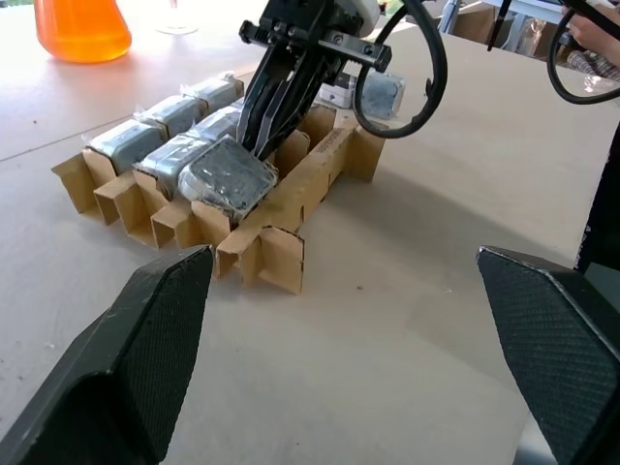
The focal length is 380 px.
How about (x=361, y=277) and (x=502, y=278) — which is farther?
(x=361, y=277)

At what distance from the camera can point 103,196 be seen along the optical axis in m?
0.226

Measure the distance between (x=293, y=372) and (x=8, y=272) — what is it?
16.4 centimetres

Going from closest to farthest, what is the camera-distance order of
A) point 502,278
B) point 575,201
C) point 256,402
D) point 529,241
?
point 502,278 < point 256,402 < point 529,241 < point 575,201

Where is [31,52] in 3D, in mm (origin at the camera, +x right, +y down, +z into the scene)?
(-321, -207, 429)

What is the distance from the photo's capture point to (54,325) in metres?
0.184

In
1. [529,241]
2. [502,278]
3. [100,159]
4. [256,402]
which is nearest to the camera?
[502,278]

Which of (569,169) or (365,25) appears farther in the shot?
(569,169)

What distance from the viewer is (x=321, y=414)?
0.556ft

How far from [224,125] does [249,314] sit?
0.132m

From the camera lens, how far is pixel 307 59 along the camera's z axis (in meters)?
0.227

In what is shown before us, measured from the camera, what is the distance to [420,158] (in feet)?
1.141

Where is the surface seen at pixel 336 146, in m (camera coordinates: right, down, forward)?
(0.018, -0.064, 0.279)

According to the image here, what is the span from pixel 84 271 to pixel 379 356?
0.552ft

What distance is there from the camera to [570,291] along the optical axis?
0.226 ft

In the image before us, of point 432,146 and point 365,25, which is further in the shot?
point 432,146

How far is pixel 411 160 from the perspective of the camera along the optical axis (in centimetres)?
34.3

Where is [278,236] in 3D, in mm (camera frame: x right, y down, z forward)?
(-18, 2, 207)

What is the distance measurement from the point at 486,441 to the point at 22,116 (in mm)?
417

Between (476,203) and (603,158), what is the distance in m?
0.192

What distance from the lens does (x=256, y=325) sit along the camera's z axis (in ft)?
0.654

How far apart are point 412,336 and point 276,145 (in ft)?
0.462

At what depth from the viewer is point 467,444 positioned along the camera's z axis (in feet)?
0.545
